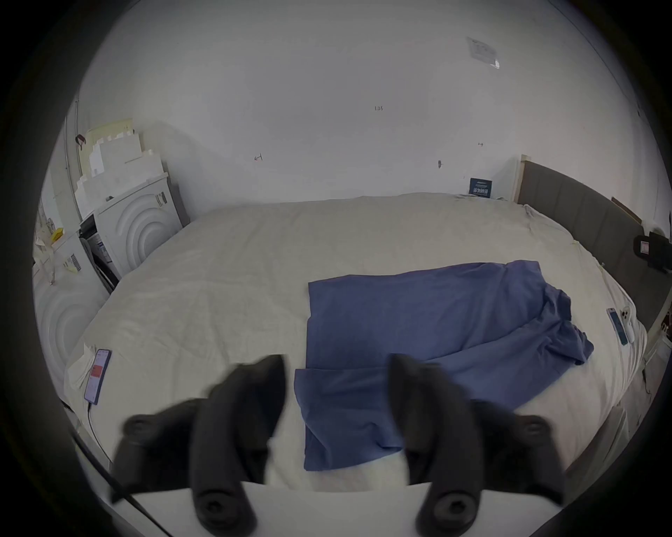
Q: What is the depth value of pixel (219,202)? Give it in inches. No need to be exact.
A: 41 in
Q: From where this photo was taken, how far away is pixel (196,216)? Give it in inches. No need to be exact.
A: 43 in
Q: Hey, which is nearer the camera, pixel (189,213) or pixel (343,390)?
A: pixel (343,390)
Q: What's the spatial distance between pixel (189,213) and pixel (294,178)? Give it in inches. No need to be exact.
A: 31 in
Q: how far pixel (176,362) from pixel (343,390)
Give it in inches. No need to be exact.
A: 12 in
